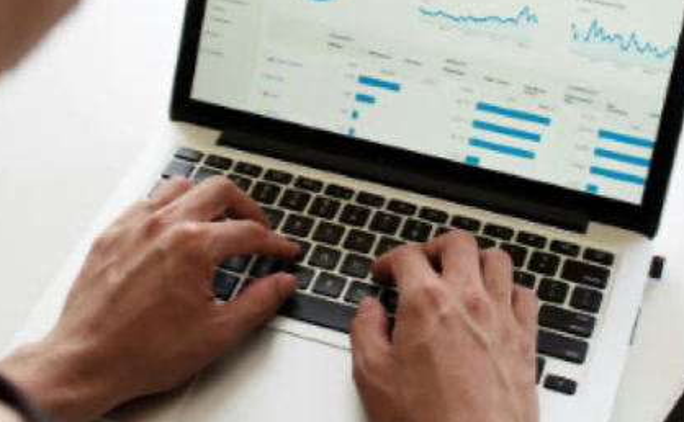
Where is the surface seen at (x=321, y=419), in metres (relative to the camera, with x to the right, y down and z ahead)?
(-0.01, 0.15, 0.73)

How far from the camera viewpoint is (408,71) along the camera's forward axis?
2.87 ft

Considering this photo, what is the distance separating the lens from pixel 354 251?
850 mm

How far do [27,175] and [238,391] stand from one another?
1.14ft

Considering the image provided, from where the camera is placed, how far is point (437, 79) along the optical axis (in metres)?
0.87

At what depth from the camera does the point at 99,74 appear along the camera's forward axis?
3.51 feet

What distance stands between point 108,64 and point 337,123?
12.0 inches

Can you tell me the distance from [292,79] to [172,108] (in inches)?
4.7

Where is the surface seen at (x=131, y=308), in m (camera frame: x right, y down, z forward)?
(-0.15, 0.07, 0.75)

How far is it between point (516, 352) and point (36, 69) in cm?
60

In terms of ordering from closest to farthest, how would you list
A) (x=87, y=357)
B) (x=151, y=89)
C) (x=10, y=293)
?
(x=87, y=357) < (x=10, y=293) < (x=151, y=89)

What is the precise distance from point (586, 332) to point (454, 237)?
0.13 m

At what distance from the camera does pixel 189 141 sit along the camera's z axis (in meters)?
0.96

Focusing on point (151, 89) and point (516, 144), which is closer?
point (516, 144)

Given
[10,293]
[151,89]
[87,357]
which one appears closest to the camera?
[87,357]

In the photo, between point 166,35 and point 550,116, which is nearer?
point 550,116

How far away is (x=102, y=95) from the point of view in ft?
3.43

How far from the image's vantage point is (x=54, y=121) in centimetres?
102

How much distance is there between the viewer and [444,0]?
2.82 ft

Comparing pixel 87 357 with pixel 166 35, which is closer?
pixel 87 357

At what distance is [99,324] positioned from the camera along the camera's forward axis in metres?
0.75

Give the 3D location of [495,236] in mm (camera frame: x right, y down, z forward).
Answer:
(128, 21, 863)

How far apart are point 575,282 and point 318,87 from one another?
0.91 ft
